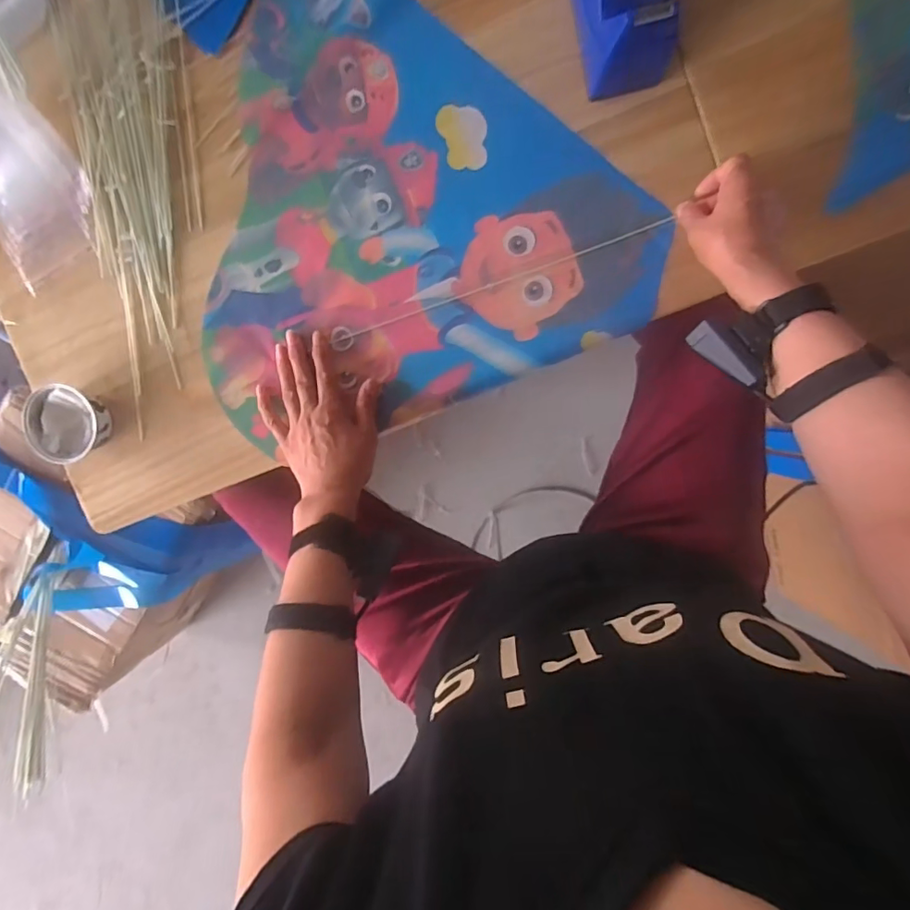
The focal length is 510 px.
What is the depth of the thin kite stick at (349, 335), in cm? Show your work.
Opposite edges: (333, 342), (671, 219)
True span: about 38.8 cm
Span in pixels = sqrt((671 - 333)^2 + (342 - 219)^2) = 360 px
Distance from the camera = focal length * true span / span in pixels = 510 * 38.8 / 360 = 55.0 cm
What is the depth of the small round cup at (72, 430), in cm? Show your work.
Opposite edges: (22, 424), (112, 424)
True span: about 9.9 cm
Span in pixels = 112 - 22 = 90 px
Distance from the camera = focal length * true span / span in pixels = 510 * 9.9 / 90 = 56.1 cm
